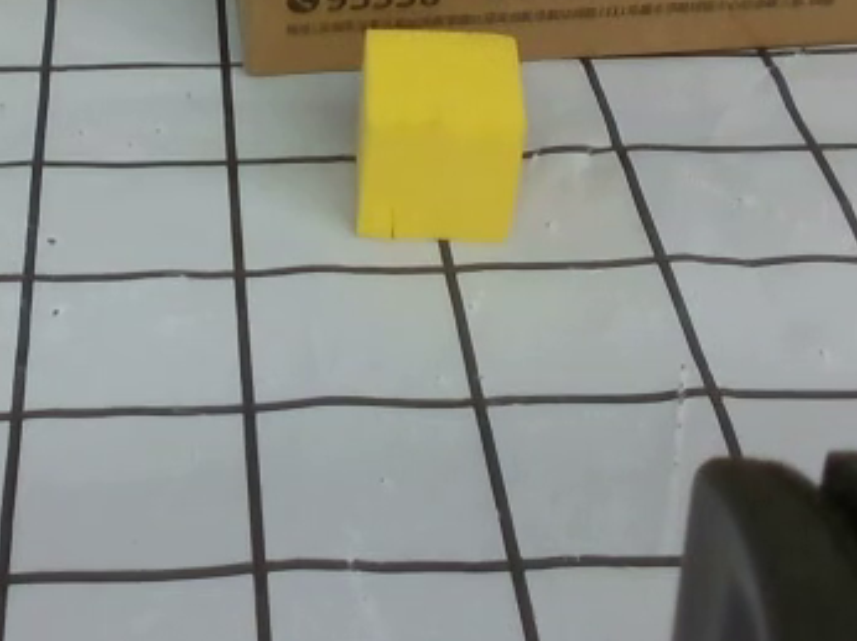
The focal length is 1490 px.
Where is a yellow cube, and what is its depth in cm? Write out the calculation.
Location: (442, 137)
Endpoints: (437, 239), (446, 34)
Apparent size = sqrt((446 - 437)^2 + (239 - 34)^2) = 205 px
Actual size: about 4.9 cm
Depth = focal length * actual size / apparent size = 1490 * 4.9 / 205 = 35.6 cm
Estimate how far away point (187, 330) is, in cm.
33.5
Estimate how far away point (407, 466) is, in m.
0.306
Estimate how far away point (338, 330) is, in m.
0.335
